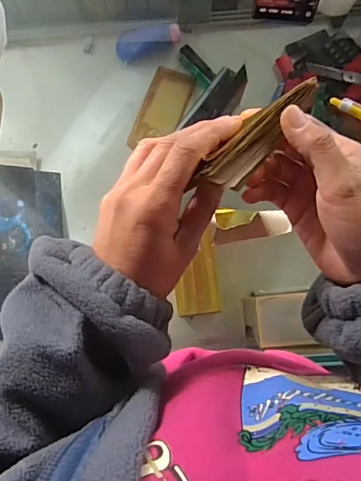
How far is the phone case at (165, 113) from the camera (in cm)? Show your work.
Endpoints: (167, 68), (132, 149)
Physical span ≈ 15.7 cm
Span in the image = √((167 - 132)² + (149 - 68)²) = 88 px
Focal length ≈ 440 px
Distance = focal length · physical span / span in the image = 440 · 15.7 / 88 = 78.5 cm
